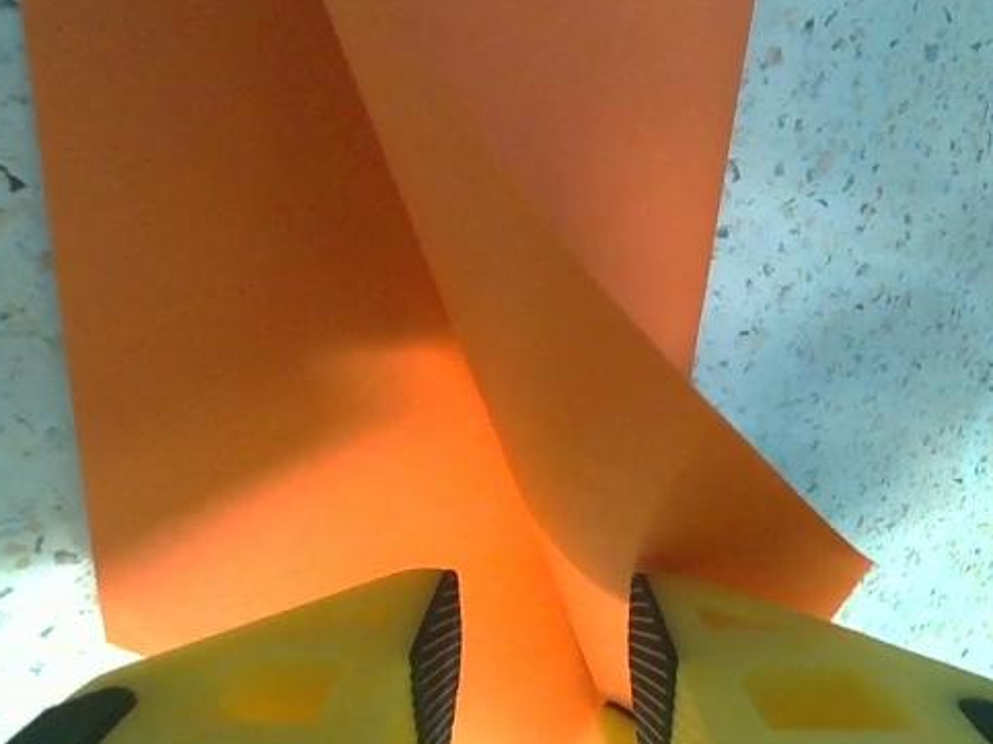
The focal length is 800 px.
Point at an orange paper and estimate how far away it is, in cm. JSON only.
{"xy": [463, 48], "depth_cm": 9.9}
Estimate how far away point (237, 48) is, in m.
0.09
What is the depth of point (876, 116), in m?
0.15
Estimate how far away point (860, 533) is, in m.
0.20
